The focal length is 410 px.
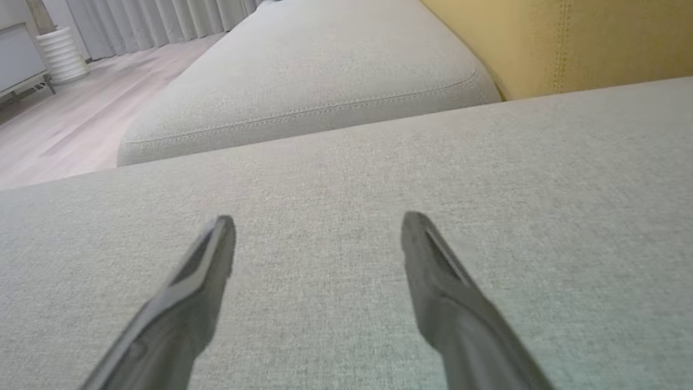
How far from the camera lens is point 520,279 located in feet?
0.57

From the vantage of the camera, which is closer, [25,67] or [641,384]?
[641,384]

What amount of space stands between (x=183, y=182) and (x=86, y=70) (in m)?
3.48

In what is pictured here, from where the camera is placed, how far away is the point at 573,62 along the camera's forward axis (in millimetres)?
456

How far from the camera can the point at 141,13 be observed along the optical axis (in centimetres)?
338.0

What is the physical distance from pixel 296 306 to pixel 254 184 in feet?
0.42

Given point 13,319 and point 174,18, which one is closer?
point 13,319

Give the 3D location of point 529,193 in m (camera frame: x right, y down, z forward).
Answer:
(0.095, -0.001, 0.222)

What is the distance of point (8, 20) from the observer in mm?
2733

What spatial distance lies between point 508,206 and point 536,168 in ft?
0.14

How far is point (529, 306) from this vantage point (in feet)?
0.53

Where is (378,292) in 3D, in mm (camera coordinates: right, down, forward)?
(14, 42, 180)

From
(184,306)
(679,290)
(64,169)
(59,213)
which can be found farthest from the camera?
(64,169)

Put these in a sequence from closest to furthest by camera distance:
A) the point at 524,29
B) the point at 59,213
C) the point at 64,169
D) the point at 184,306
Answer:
1. the point at 184,306
2. the point at 59,213
3. the point at 524,29
4. the point at 64,169

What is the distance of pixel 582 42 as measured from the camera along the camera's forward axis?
441 mm

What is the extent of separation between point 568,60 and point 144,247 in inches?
17.86

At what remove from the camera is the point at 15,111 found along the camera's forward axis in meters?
2.43

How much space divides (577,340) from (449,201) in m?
0.10

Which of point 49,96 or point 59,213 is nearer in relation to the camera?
point 59,213

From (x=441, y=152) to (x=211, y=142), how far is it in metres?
0.37

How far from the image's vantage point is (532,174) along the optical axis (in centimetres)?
23.7

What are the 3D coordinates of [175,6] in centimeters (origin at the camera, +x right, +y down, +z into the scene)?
(-143.7, -159.4, 336.3)

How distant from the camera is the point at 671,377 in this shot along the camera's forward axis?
133 millimetres
